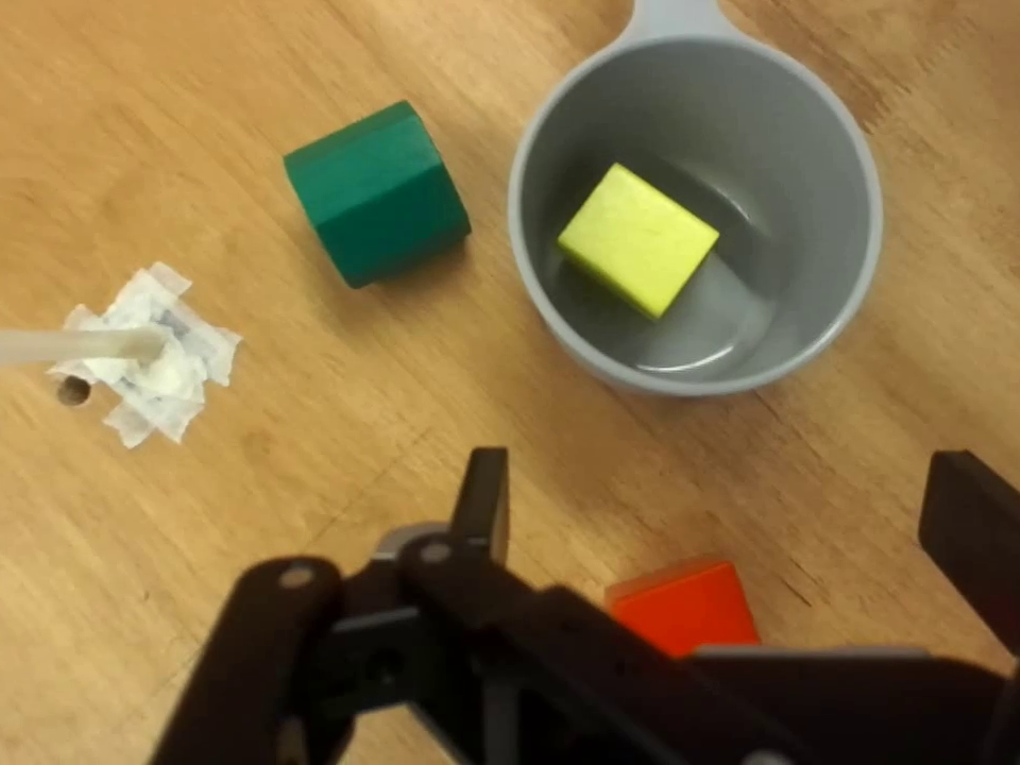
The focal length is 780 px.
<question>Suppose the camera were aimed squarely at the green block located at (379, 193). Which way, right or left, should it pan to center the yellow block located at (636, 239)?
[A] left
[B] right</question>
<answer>[B]</answer>
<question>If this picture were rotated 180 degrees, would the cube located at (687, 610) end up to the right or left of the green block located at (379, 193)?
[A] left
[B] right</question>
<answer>[A]</answer>
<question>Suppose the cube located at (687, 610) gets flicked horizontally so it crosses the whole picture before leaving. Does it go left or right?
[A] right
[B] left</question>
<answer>[B]</answer>
